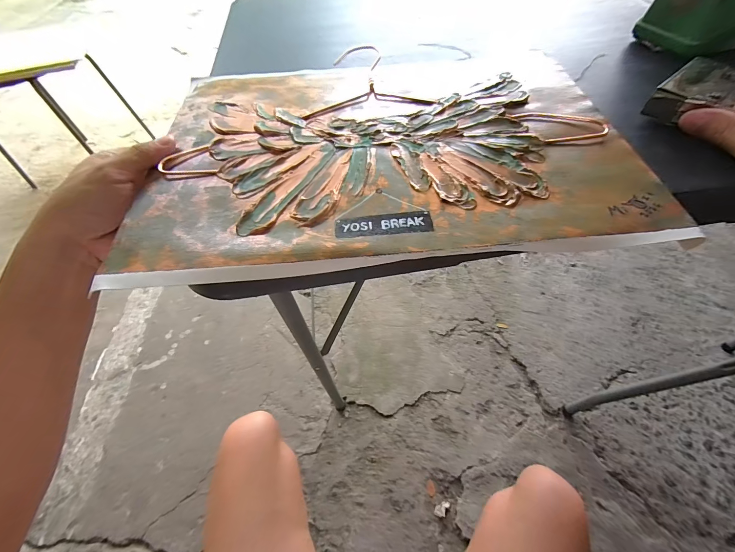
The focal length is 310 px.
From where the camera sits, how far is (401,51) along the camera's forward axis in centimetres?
39.6

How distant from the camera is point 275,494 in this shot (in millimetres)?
463

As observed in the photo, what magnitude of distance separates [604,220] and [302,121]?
257mm

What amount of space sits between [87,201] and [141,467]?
82.6 centimetres

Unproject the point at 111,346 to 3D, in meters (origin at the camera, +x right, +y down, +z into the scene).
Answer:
(-0.788, 0.217, 0.965)

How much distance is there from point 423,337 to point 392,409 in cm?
22.4

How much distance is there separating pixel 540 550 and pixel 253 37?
2.603 ft

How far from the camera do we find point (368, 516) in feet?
2.345

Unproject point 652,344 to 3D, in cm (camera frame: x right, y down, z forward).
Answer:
(82.0, 19.7, 90.2)

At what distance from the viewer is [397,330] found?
0.958 metres

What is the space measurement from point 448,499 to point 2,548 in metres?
0.743

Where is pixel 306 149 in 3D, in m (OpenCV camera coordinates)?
(-0.052, -0.108, 0.268)

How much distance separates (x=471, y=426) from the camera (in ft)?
2.662

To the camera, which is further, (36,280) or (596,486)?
(596,486)

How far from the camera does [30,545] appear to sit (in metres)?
0.701

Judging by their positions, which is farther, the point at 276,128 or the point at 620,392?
the point at 620,392

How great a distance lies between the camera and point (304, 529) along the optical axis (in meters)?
0.466

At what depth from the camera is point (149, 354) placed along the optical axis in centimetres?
95.6

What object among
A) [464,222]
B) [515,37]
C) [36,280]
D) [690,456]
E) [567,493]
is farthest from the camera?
[690,456]

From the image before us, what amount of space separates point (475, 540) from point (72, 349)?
0.548 m

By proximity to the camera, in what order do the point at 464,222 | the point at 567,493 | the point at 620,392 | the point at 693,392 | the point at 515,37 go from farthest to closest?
the point at 693,392
the point at 620,392
the point at 567,493
the point at 515,37
the point at 464,222

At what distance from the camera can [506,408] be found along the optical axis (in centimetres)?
83.0

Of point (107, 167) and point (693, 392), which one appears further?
point (693, 392)
